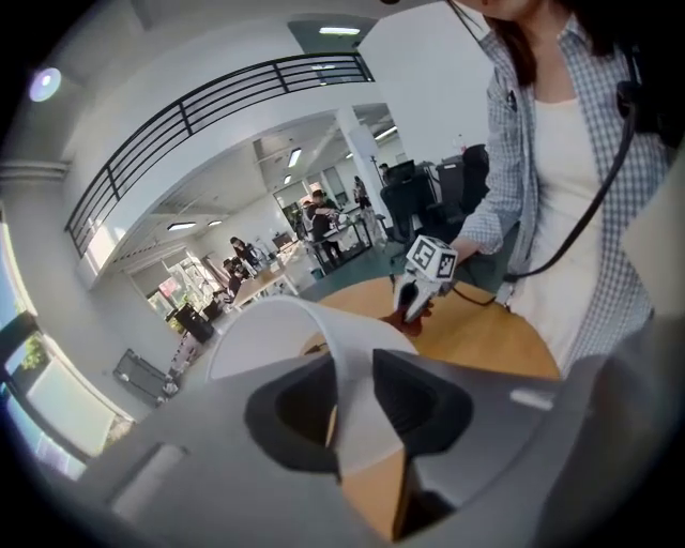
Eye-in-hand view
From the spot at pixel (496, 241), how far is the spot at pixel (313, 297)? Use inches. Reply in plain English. Straight-line distance, the spot at pixel (496, 241) to the spot at pixel (313, 297): 87.8 inches.
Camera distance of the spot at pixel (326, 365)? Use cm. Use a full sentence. From the lens, the spot at pixel (326, 365) is about 8.9 centimetres away.
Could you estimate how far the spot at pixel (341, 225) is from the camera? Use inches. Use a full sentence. Along the camera's viewing axis, the spot at pixel (341, 225) is 102.1 inches out.
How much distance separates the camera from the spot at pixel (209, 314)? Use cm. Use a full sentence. The spot at pixel (209, 314) sits 353.5 centimetres from the camera.
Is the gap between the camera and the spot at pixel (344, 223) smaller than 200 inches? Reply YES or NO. YES.
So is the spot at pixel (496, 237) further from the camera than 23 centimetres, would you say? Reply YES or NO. YES.
